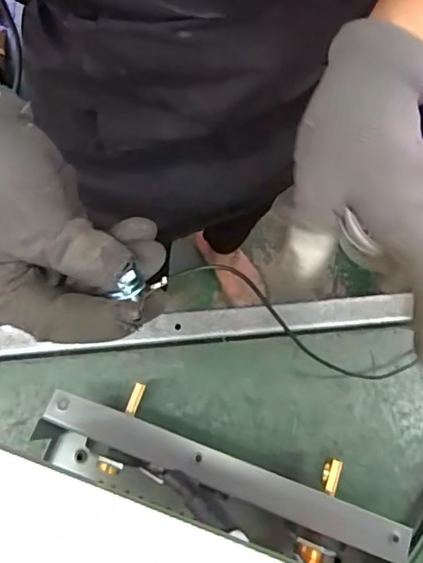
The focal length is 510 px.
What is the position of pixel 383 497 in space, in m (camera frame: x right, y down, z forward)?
(0.122, 0.148, 0.382)

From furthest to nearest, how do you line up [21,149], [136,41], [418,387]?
[418,387] > [136,41] > [21,149]

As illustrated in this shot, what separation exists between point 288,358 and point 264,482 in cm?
9.4

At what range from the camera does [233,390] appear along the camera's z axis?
0.400 meters

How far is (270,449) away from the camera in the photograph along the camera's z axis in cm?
38.9

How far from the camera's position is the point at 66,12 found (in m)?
0.350

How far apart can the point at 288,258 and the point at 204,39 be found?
0.927 m

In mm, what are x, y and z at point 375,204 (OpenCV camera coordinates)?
(76, -37, 231)

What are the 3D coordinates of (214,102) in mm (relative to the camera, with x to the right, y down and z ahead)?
(2, -144, 390)

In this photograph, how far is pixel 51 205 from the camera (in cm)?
23.8

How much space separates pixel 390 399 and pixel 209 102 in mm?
268

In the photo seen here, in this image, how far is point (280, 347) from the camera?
0.407 m

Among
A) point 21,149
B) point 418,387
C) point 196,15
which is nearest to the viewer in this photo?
point 21,149

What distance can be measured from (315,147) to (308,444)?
24.0cm

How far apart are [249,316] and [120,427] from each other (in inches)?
5.18

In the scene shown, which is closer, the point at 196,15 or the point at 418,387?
the point at 196,15

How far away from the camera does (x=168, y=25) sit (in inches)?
12.38

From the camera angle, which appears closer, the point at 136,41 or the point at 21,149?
the point at 21,149

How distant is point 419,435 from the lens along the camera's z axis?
392mm

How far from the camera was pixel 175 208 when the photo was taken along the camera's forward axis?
61.0 centimetres

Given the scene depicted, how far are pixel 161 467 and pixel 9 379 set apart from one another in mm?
144

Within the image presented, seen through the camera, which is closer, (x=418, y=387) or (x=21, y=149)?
(x=21, y=149)

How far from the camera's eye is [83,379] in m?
0.402
